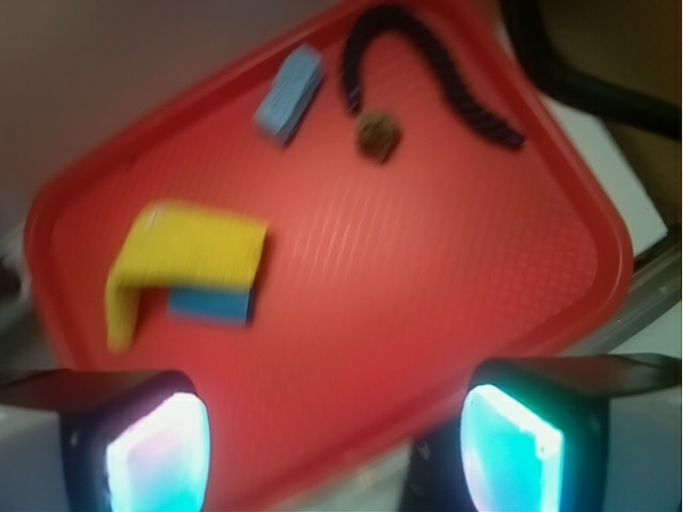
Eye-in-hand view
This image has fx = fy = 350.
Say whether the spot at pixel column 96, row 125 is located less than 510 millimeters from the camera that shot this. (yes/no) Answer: Yes
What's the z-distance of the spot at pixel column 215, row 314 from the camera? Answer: About 258 millimeters
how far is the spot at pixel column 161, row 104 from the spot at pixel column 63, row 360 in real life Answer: About 223 millimeters
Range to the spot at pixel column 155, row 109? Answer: About 287 millimeters
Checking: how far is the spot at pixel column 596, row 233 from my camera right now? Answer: About 243 millimeters
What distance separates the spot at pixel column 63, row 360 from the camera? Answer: About 265 millimeters
